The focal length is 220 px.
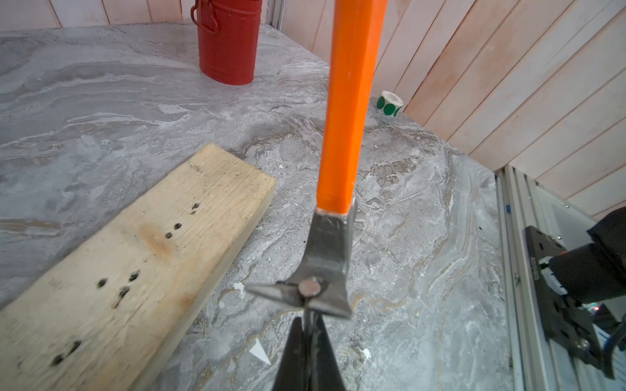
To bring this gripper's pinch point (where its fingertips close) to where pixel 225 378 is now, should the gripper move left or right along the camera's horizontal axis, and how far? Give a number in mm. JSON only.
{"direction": "left", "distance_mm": 58}

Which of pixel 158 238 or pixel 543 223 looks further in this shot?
pixel 543 223

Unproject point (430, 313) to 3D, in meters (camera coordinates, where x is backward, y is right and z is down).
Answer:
(-0.233, 0.131, 0.114)

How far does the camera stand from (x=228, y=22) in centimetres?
29.8

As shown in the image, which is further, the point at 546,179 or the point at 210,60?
the point at 546,179

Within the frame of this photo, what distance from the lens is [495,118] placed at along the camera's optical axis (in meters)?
0.499

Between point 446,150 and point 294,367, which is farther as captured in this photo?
point 446,150

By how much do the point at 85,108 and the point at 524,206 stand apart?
2.358ft

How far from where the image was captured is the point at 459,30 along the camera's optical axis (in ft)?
1.504

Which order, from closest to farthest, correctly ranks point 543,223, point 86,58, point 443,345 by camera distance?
point 443,345
point 86,58
point 543,223

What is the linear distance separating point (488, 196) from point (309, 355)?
0.492 m

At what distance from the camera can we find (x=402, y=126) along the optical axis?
1.557 feet

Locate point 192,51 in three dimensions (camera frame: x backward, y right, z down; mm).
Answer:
(-386, -203, -245)

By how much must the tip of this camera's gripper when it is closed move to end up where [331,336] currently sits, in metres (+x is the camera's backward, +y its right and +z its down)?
(-0.095, 0.021, 0.060)

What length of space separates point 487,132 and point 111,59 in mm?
736

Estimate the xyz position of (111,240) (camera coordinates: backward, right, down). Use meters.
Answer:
(-0.146, -0.131, 0.025)

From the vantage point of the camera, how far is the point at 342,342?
0.626 feet

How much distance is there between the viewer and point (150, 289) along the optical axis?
0.137 meters

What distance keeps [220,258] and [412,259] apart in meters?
0.222

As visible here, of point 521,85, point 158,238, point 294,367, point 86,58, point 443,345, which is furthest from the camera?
point 521,85

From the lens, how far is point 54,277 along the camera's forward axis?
127mm

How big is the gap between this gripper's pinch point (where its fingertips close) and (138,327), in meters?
0.103

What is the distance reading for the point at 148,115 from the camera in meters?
0.271

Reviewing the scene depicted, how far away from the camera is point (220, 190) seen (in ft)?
0.638

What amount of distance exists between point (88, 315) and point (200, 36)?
0.353m

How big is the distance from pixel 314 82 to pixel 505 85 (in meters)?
0.406

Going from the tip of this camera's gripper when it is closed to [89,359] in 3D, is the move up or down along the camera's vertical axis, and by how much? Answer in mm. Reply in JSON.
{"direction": "down", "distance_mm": 26}
